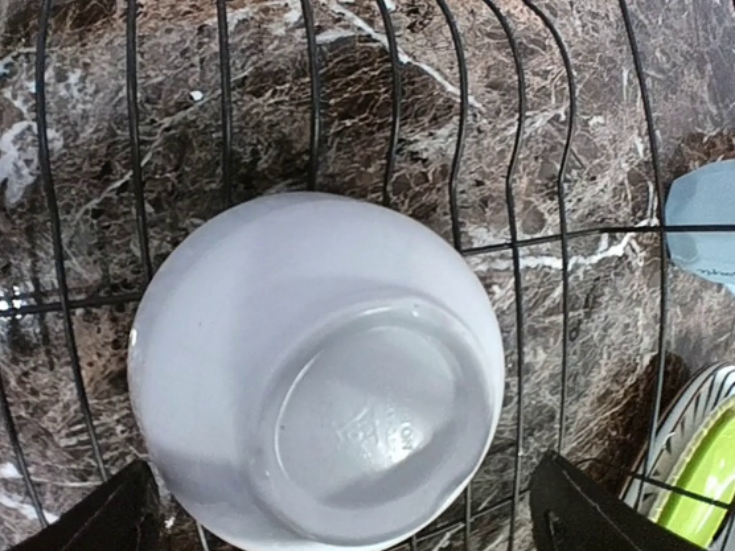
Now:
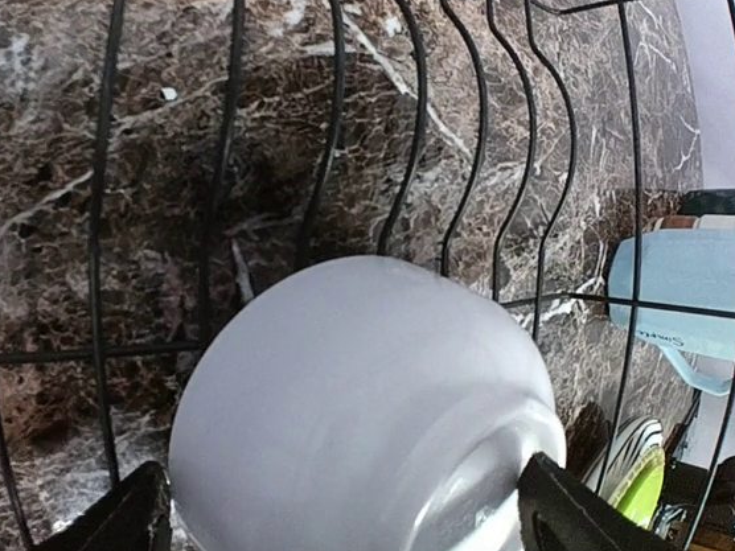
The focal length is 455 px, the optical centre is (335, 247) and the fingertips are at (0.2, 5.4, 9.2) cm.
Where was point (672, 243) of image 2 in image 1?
[718, 175]
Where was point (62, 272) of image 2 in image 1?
[127, 242]
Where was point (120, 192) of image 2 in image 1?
[167, 176]
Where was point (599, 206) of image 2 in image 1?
[642, 147]
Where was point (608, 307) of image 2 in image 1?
[668, 248]
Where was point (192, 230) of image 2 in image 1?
[227, 199]
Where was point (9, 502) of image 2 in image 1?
[89, 437]
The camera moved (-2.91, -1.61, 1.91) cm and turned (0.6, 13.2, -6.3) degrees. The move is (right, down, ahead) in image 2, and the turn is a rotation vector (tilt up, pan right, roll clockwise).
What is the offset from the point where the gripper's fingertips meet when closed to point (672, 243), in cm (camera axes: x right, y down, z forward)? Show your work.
Same point in image 1: (718, 175)
Lens distortion: too large to triangulate
Depth by eye ≈ 22.9 cm
Right of the camera ≈ 21.0 cm
Down from the camera ≈ -0.2 cm
Offset = (right, down, depth) - fingertips = (21.0, -0.2, 22.9) - (0.2, 5.4, 9.2) = (20.8, -5.6, 13.7) cm
Would the fingertips close on that exact spot? no
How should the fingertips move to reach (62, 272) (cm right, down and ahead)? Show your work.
Same point in image 1: (127, 242)
Lens distortion: too large to triangulate
Depth by eye ≈ 10.2 cm
Right of the camera ≈ -7.0 cm
Down from the camera ≈ 0.6 cm
Offset = (right, down, depth) - fingertips = (-7.0, 0.6, 10.2) - (0.2, 5.4, 9.2) = (-7.2, -4.8, 1.0) cm
Would the fingertips close on that exact spot? no
